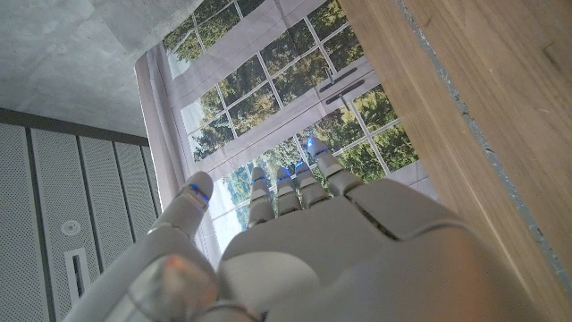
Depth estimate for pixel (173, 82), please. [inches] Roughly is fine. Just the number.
34

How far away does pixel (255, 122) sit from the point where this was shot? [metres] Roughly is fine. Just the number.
0.71

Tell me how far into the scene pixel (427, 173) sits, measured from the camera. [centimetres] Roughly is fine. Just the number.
52

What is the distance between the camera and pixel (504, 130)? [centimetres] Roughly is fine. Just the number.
25

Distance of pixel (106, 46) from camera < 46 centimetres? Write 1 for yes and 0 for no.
0

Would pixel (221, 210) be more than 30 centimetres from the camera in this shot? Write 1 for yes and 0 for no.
1

